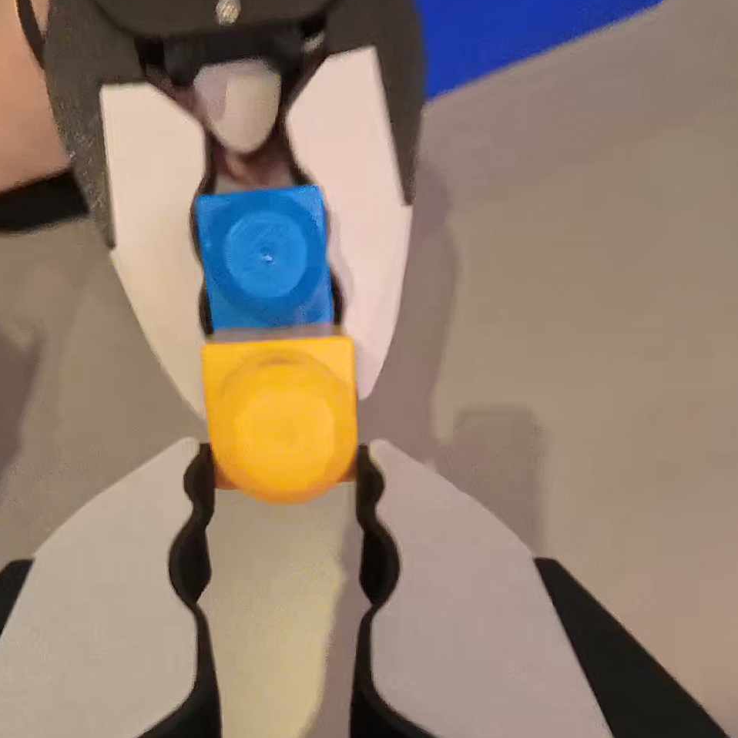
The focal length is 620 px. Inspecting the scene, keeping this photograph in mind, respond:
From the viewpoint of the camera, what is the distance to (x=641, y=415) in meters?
0.385

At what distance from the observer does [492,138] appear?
0.450 metres

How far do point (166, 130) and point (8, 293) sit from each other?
33.5 cm

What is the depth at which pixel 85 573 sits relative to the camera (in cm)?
8.3

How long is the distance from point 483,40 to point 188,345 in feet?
1.088

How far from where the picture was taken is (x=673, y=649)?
341mm

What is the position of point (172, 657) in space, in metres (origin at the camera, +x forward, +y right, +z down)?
(0.070, -0.025, 0.036)

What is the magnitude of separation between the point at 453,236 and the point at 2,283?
319 millimetres

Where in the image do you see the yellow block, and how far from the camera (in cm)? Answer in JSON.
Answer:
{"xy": [277, 422], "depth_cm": 10.9}

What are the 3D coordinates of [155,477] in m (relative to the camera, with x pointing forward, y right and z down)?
(0.107, -0.039, 0.020)

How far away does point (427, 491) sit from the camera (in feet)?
0.360

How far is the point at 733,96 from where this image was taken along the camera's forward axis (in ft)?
1.466

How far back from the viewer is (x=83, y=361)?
1.371 feet

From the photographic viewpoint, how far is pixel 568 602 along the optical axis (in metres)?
0.086
